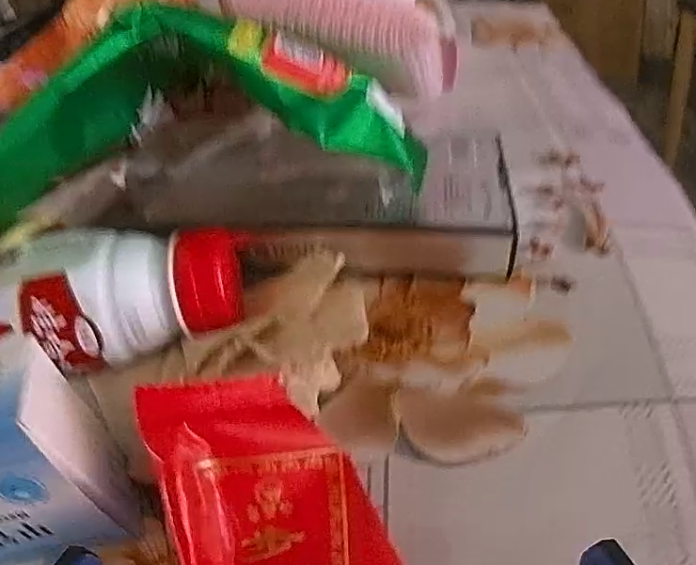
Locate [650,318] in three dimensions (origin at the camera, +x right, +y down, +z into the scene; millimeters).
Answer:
(117, 10, 204)

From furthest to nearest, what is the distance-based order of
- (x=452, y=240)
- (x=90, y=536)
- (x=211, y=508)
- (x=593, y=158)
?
(x=593, y=158) → (x=452, y=240) → (x=90, y=536) → (x=211, y=508)

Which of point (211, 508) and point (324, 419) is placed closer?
point (211, 508)

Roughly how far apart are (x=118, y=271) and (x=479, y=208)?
0.452ft

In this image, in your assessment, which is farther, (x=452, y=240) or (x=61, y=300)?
(x=452, y=240)

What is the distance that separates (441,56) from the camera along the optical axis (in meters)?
0.24

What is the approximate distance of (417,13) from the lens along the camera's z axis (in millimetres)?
222

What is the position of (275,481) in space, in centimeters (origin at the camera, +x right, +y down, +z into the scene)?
(-2.0, 5.2, 14.6)

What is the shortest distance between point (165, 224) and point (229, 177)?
1.41 inches

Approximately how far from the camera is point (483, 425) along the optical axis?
181 millimetres

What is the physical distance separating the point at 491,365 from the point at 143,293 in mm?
125

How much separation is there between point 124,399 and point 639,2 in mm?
1521

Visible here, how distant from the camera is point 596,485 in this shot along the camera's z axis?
0.16 m

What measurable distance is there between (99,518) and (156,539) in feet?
0.07

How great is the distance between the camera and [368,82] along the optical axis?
18.4 cm

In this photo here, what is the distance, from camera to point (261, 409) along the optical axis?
5.95 inches

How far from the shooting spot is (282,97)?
17.7 centimetres

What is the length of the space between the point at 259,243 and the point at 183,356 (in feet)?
0.17

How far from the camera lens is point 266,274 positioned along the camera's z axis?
228mm

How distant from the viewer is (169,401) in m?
0.14

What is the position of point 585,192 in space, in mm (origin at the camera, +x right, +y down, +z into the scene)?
(115, -48, 267)

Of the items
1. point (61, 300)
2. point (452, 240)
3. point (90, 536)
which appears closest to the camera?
point (90, 536)
